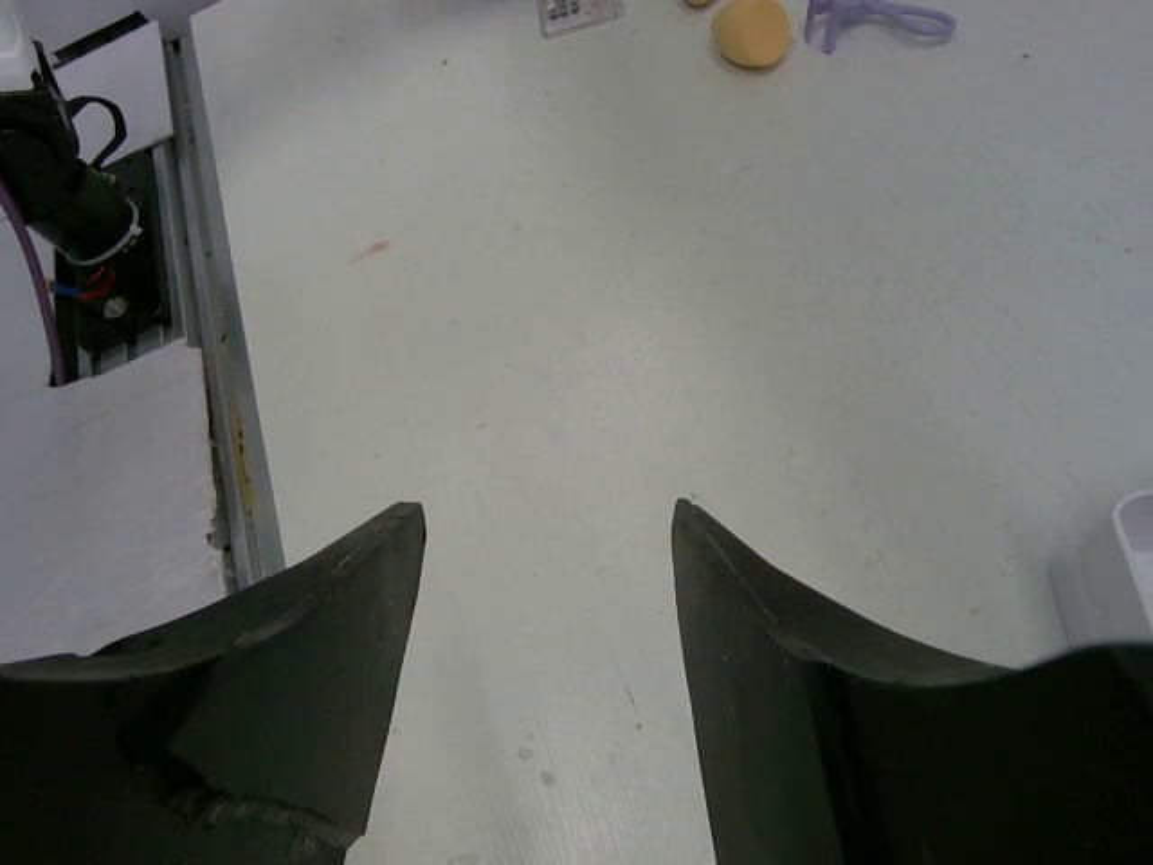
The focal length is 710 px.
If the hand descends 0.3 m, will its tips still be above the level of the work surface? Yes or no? no
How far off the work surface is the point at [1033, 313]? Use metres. Its height is 0.000 m.
